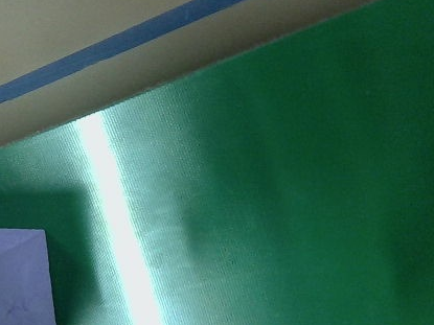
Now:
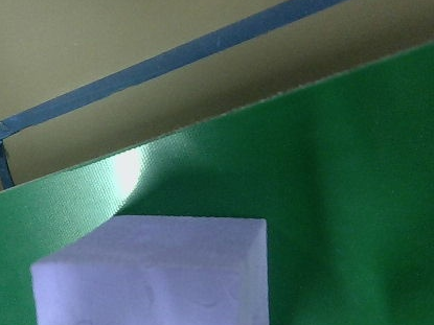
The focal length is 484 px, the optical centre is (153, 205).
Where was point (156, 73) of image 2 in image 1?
[127, 47]
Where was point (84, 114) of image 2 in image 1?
[58, 88]
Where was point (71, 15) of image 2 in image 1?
out of view
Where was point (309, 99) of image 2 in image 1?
[264, 60]
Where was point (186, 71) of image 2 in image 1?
[156, 44]
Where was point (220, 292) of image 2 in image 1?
moved
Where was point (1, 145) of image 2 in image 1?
out of view
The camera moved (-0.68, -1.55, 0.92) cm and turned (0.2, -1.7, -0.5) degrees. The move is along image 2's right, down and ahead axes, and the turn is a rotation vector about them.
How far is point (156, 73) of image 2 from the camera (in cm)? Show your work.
In image 1: (127, 47)
Lens distortion: small
Without the rotation = (127, 47) rotated by (-0.2, 1.7, 0.5) degrees = (143, 49)
Shift in y = 49 − 73 = -24 px
Pixels from centre = 49 − 205 = -156 px
Depth = (focal length × move down − pixels from centre × move ahead) ÷ shift = (484 × (-1.55) − (-156) × 0.92) ÷ (-24) = (-750.2 − (-143.52)) ÷ (-24) = -606.68 ÷ (-24) = 25.3 cm
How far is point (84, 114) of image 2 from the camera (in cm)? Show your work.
In image 1: (58, 88)
Lens distortion: small
Without the rotation = (58, 88) rotated by (-0.2, 1.7, 0.5) degrees = (74, 90)
Shift in y = 90 − 114 = -24 px
Pixels from centre = 90 − 205 = -115 px
Depth = (focal length × move down − pixels from centre × move ahead) ÷ shift = (484 × (-1.55) − (-115) × 0.92) ÷ (-24) = (-750.2 − (-105.8)) ÷ (-24) = -644.4 ÷ (-24) = 26.8 cm
